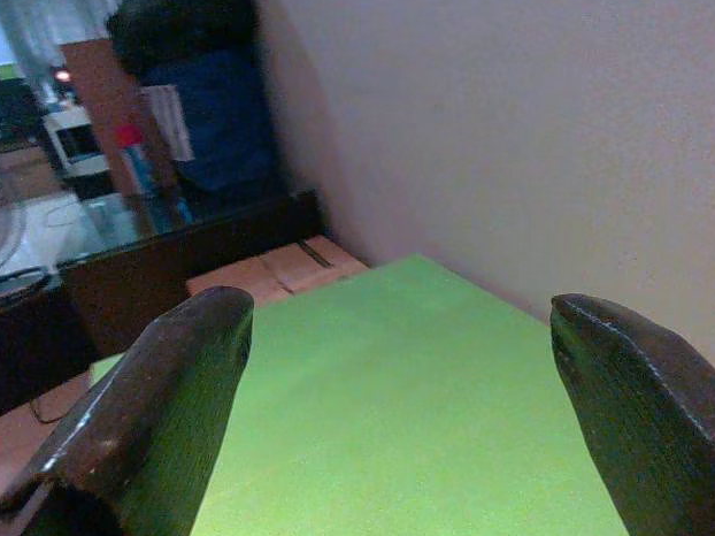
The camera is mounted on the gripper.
What is the Euclidean distance between the point at (439, 445) and the point at (271, 380)?
1: 17.7 centimeters
2: 9.3 centimeters
3: 34.0 centimeters
4: 4.8 centimeters

1

Between the point at (181, 393) and the point at (543, 28), how far is it?
1: 41.9 centimeters
2: 78.4 centimeters
3: 146.7 centimeters

1

I want to know how far the point at (271, 380) is from the camera.
1: 46.0 centimeters
2: 167.8 centimeters
3: 24.1 centimeters
4: 87.8 centimeters

1

How far does the point at (439, 445) lie from the point of view of this shot?
1: 57.1 centimeters
2: 37.0 centimeters

2

Report the point-to-point distance between the point at (569, 232) and the point at (531, 289).
1: 76.5 centimeters
2: 18.7 centimeters
3: 37.9 centimeters
4: 9.3 centimeters

4

Verify: the point at (569, 232) has smaller depth from the camera than the point at (181, 393).
1: Yes
2: No

2

At what distance from the camera does the point at (543, 28) appear?
1: 81.1 centimeters
2: 37.9 centimeters
3: 173.6 centimeters

2

